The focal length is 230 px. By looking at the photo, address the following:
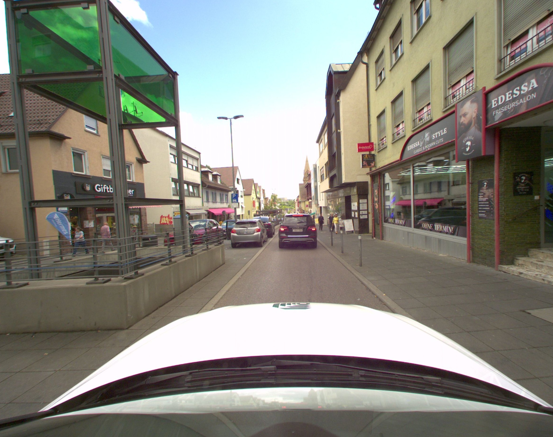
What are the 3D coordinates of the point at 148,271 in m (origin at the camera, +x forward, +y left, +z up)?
(3.98, 2.15, -0.88)

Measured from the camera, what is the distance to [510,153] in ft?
15.4

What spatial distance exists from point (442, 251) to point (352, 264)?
290 centimetres

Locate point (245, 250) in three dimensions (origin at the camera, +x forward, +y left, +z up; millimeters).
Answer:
(10588, 1408, -1462)

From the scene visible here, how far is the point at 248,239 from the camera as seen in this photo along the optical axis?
457 inches

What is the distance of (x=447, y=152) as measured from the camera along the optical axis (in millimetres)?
6568

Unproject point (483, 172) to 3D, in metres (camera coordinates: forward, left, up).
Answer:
(5.24, -4.99, 1.09)

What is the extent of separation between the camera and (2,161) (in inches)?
500

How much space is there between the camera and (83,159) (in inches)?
570

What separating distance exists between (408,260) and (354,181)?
990cm

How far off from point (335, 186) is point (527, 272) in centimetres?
1592

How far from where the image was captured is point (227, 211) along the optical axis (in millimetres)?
39873

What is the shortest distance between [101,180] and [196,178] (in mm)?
15329

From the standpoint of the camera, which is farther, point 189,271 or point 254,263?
point 254,263

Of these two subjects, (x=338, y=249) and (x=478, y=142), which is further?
(x=338, y=249)

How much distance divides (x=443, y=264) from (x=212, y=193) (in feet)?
111

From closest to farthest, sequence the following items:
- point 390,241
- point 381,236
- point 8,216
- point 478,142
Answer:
point 478,142 < point 390,241 < point 381,236 < point 8,216

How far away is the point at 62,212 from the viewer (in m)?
12.8

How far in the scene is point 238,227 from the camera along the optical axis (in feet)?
38.9

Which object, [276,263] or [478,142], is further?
[276,263]

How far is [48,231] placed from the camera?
12.8 m

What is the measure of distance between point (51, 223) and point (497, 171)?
18538mm

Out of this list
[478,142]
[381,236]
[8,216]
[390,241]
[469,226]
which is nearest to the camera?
[478,142]
